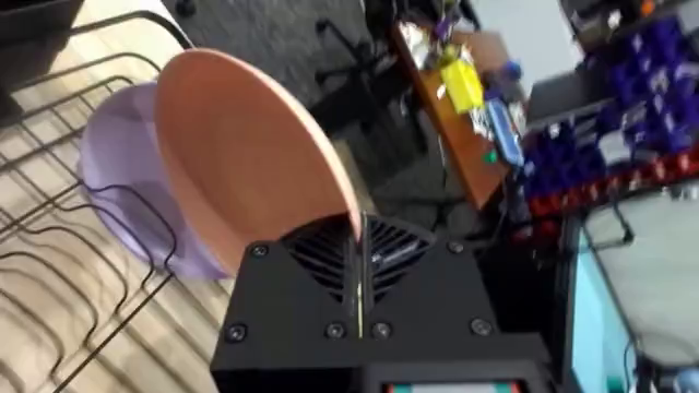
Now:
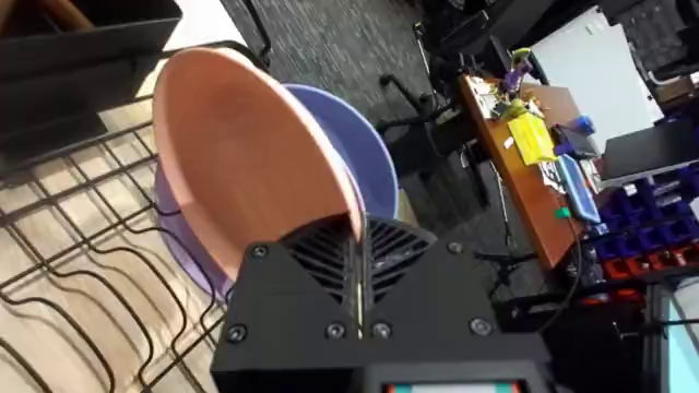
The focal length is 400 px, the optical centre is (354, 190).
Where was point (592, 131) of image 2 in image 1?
[519, 76]
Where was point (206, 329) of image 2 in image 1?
[149, 293]
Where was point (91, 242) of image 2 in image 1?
[21, 223]
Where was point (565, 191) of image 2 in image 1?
[493, 136]
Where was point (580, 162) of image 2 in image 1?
[508, 105]
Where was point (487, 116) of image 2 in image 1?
[420, 66]
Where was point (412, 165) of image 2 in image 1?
[353, 116]
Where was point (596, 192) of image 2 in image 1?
[522, 135]
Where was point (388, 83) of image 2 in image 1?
[325, 28]
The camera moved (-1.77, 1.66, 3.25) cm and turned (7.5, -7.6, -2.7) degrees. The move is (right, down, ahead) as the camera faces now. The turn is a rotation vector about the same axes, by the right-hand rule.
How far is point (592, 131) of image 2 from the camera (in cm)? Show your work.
Same point in image 1: (519, 76)
Lens distortion: small
Without the rotation = (519, 76) rotated by (-7.5, 7.6, 2.7) degrees = (584, 135)
Parallax in x = 584 - 592 = -8 px, too small to triangulate
Estimated depth ≈ 218.8 cm
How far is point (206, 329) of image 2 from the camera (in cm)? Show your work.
Same point in image 1: (149, 293)
Lens distortion: small
Without the rotation = (149, 293) rotated by (-7.5, 7.6, 2.7) degrees = (200, 335)
Parallax in x = 200 - 206 = -6 px, too small to triangulate
Estimated depth ≈ 32.8 cm
